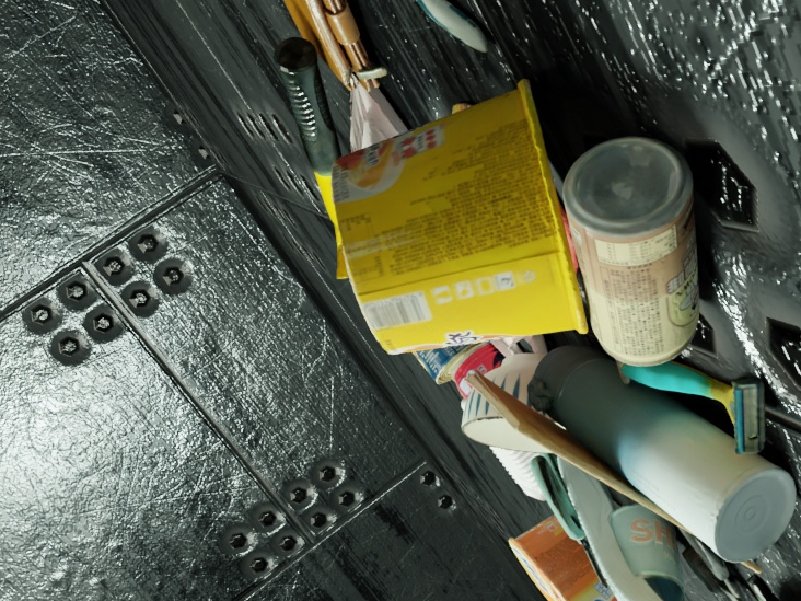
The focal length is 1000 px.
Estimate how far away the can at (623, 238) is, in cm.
49.1
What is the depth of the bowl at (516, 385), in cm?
85.1
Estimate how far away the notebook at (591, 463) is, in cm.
72.6
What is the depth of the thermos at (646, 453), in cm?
66.7
